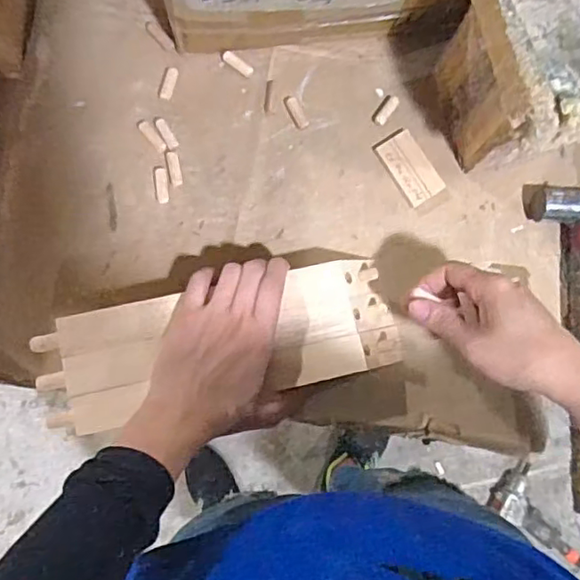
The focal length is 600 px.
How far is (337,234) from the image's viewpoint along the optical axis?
0.544 m

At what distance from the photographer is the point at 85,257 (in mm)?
517

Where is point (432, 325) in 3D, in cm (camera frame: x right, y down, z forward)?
(10.6, 2.6, 44.7)

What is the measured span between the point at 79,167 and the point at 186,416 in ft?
0.808

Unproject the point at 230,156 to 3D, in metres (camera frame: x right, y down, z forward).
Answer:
(-0.053, -0.120, 0.541)

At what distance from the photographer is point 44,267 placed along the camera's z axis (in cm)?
50.8

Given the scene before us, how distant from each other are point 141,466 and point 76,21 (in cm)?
40.2

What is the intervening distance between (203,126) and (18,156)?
16.0cm

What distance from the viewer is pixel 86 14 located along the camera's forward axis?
21.46 inches

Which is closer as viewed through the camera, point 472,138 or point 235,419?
point 235,419

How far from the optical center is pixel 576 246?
0.538 m

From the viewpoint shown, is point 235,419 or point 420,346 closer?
point 235,419

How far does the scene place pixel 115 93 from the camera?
538mm

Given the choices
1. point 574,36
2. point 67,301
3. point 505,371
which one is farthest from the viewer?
point 67,301

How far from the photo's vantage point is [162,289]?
525 mm

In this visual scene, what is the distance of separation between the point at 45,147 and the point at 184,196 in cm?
12.6

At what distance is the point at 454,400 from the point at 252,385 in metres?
0.195

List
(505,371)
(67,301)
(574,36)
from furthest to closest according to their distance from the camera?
(67,301)
(574,36)
(505,371)

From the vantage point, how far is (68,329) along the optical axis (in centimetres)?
46.5

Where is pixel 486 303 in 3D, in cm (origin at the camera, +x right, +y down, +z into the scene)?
(13.5, 0.9, 41.3)

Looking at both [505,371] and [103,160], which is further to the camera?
[103,160]

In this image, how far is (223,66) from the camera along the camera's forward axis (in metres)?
0.553

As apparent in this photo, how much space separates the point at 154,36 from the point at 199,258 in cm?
21.0
